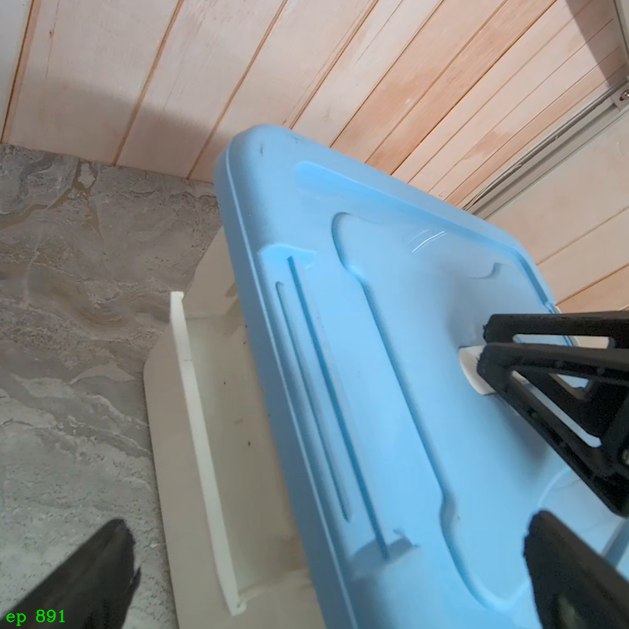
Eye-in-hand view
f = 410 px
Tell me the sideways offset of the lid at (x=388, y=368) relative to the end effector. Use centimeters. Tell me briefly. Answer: 2.6 centimeters to the right, more or less.
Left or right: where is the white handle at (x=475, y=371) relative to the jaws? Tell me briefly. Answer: Should be right.
